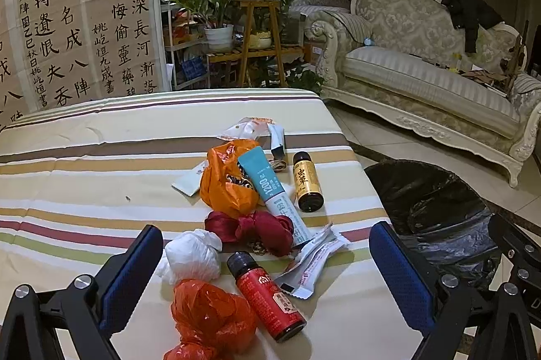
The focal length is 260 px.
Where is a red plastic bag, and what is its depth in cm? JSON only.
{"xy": [216, 322], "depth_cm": 11.5}
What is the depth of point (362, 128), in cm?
157.9
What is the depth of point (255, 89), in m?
0.467
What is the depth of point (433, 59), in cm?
153.9
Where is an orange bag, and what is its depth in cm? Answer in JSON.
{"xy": [230, 193], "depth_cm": 20.4}
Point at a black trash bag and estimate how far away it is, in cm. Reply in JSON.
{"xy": [438, 215], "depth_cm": 39.3}
